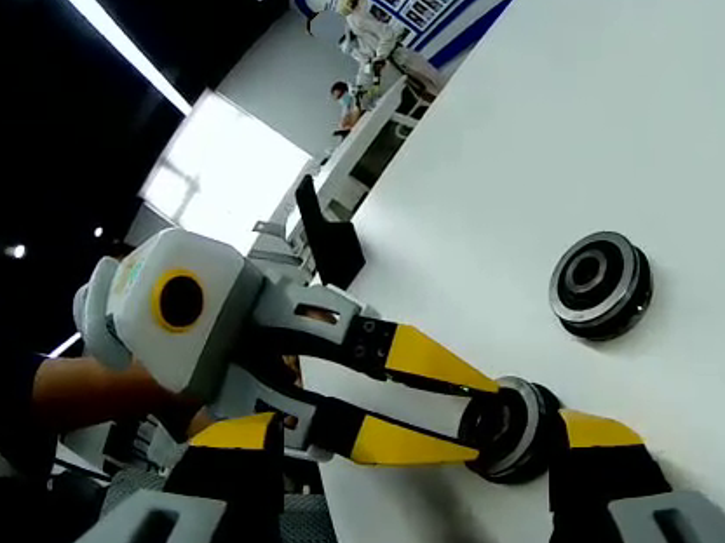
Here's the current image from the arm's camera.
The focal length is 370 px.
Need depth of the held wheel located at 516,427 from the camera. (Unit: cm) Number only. 11.4
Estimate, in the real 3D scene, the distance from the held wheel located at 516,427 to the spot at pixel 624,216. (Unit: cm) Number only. 10.7
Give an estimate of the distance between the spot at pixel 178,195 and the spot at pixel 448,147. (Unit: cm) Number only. 432.0
